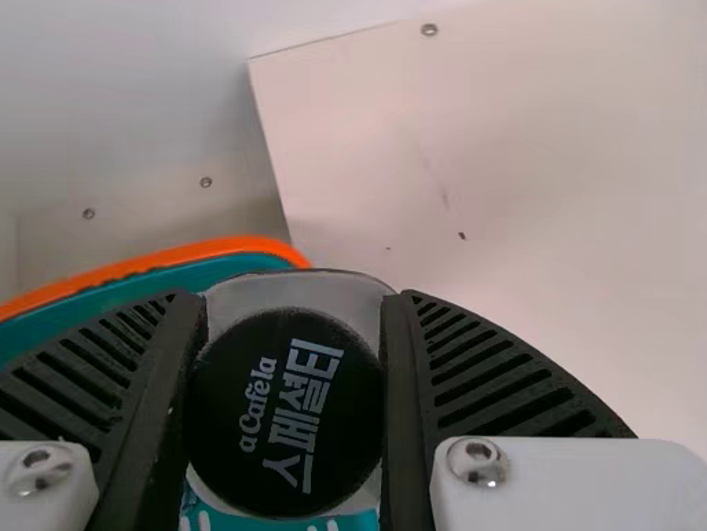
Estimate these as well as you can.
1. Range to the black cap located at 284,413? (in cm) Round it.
~10 cm
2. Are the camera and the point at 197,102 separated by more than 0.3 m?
Yep
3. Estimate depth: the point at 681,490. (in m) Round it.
~0.07 m
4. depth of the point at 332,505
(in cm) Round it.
~10 cm
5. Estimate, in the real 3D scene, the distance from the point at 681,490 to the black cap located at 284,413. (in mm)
~64 mm
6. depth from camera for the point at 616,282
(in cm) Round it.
~40 cm
